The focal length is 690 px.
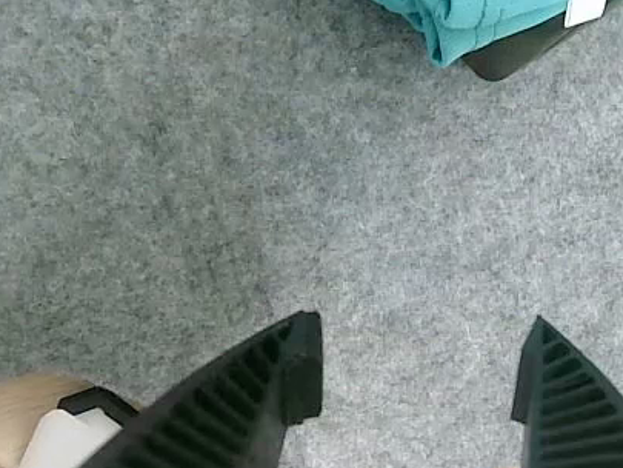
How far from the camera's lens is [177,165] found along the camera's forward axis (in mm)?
221

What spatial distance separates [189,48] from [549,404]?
0.157 m

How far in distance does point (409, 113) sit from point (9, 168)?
0.124m

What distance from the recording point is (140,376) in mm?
227

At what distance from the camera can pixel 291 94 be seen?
8.74 inches

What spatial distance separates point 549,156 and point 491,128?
25 millimetres

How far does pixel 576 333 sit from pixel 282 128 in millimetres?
135

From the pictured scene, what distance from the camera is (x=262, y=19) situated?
0.217m

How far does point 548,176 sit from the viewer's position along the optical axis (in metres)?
0.244

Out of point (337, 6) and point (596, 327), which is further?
point (596, 327)

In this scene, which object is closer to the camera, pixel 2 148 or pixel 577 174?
pixel 2 148

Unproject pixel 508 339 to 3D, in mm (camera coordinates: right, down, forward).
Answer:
(73, 39, 252)

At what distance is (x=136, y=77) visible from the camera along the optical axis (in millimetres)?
214

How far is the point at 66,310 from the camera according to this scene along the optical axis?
0.220 meters

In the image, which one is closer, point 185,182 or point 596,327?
point 185,182

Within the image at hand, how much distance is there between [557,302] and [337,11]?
13.2cm

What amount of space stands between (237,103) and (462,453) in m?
0.150

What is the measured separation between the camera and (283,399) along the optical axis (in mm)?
119

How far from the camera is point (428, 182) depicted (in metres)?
0.236

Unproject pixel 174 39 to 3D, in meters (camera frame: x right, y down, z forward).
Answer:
(-0.041, -0.059, 0.214)

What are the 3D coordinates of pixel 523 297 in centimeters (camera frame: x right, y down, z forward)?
(7.8, 2.4, 25.0)
